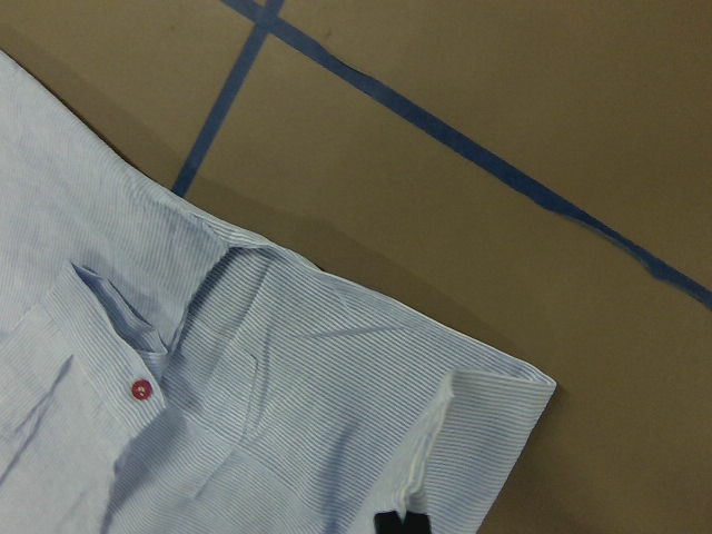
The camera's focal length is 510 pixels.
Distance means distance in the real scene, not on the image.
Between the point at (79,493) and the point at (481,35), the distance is 40.3 cm.
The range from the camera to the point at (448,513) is 29.2 cm.
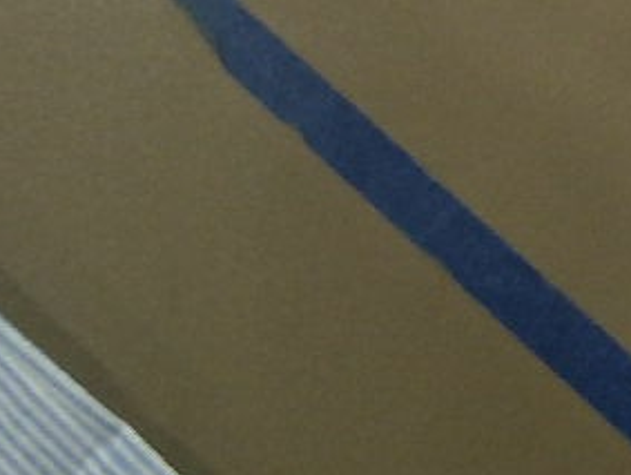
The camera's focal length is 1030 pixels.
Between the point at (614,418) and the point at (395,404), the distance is 3.4 cm.
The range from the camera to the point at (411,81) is 17.0 cm.
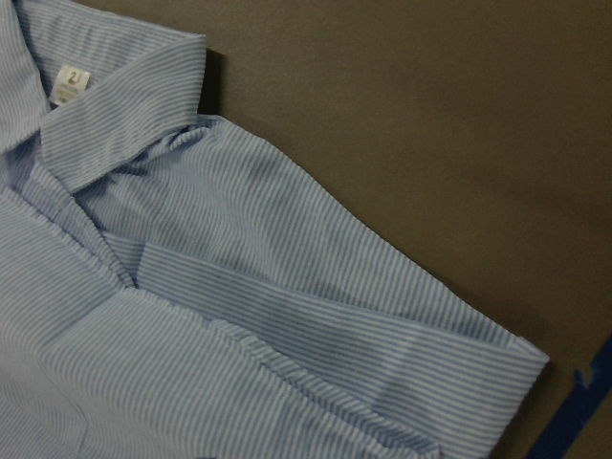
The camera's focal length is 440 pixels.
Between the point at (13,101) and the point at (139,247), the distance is 14.0 cm.
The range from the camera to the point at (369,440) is 16.7 cm.
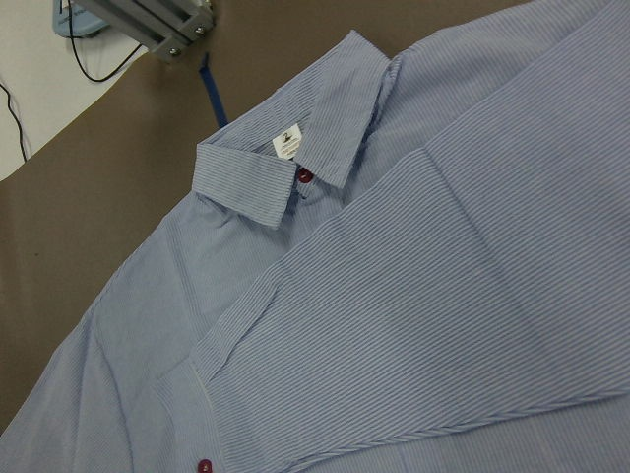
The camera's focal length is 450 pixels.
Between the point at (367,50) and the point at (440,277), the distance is 17.3 cm.
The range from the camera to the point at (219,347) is 37.5 cm.
